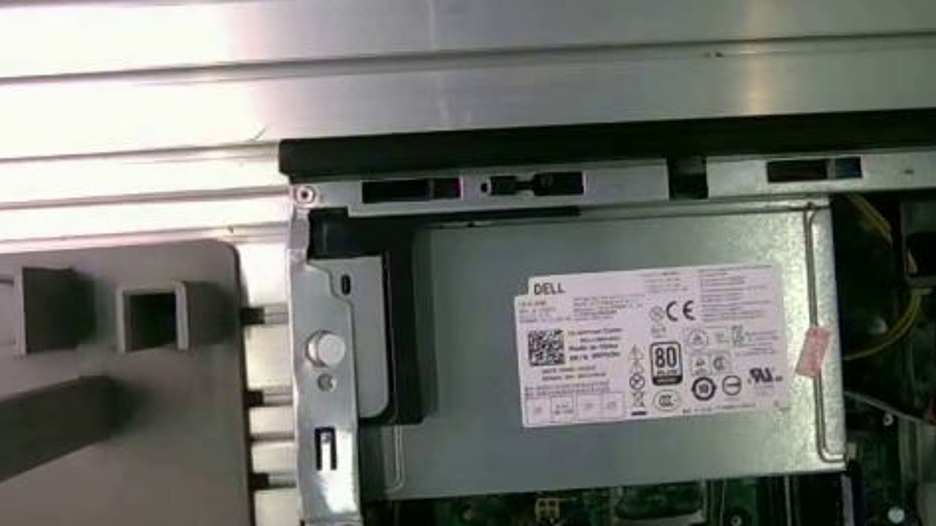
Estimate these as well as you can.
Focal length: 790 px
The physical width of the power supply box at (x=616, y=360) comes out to 8cm.
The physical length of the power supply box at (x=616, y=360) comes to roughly 12cm.
